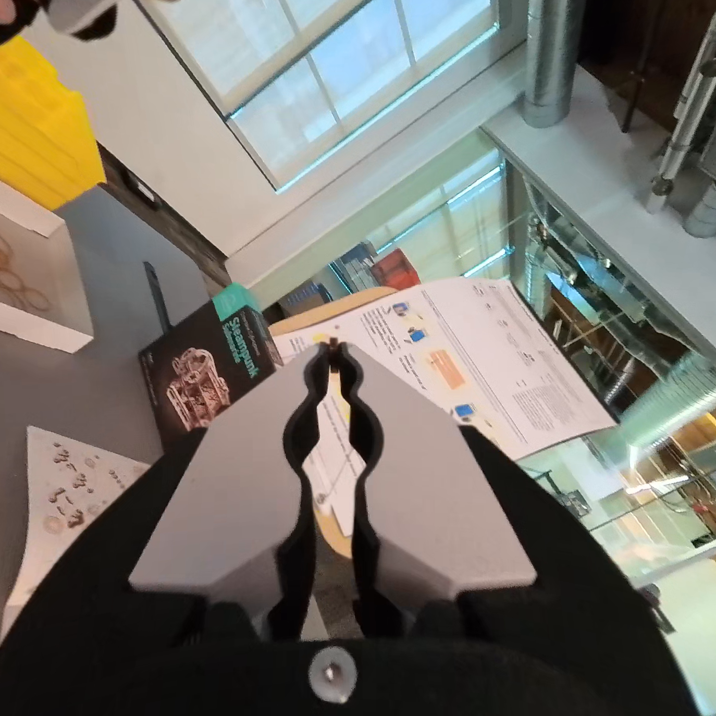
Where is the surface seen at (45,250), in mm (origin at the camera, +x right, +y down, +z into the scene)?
(-378, -127, 497)

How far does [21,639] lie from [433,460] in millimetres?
72

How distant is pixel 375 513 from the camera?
0.074m

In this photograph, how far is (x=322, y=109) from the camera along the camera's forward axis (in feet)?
10.642

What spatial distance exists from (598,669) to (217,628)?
0.050 metres

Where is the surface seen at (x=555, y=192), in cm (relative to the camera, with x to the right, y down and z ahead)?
(137.4, -114.5, 309.3)

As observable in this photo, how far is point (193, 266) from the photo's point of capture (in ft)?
2.966

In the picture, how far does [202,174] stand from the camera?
3118 millimetres

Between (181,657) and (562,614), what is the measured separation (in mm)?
52

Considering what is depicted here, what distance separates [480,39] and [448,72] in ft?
0.960

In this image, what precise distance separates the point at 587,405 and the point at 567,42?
311.8 centimetres

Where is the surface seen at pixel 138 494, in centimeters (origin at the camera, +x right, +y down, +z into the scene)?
(-4.2, 2.6, 7.6)

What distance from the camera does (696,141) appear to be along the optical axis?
7.976ft

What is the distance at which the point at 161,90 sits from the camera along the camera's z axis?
8.557 ft

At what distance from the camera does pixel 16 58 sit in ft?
1.762

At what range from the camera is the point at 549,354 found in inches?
24.89

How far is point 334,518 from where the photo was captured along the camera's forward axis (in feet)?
1.505
